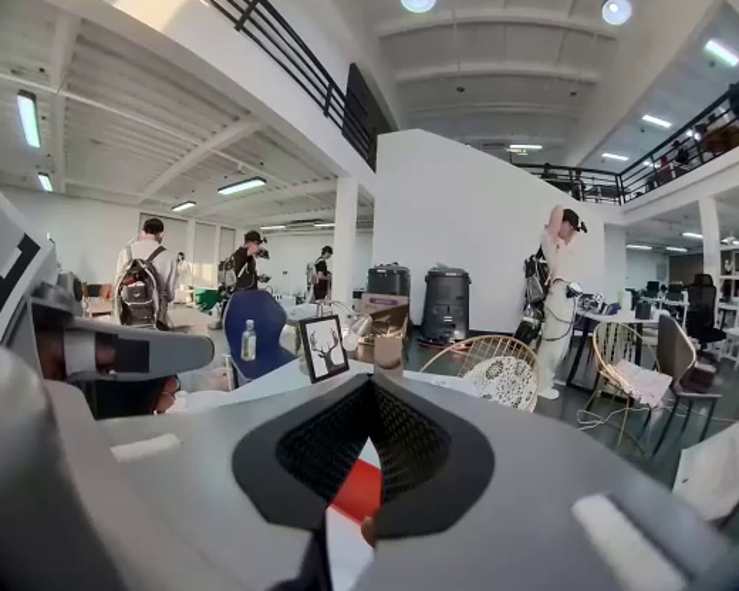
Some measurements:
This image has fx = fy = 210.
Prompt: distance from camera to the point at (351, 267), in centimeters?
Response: About 300.8 cm.

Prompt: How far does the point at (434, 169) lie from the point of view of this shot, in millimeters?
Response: Somewhere near 3024 mm.

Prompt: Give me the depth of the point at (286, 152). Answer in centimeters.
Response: Estimated at 250.1 cm.

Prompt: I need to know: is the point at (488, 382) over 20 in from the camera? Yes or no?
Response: Yes.

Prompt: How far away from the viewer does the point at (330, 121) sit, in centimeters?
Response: Roughly 215.9 cm.

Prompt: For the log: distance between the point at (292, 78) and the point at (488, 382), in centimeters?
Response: Estimated: 311.5 cm.

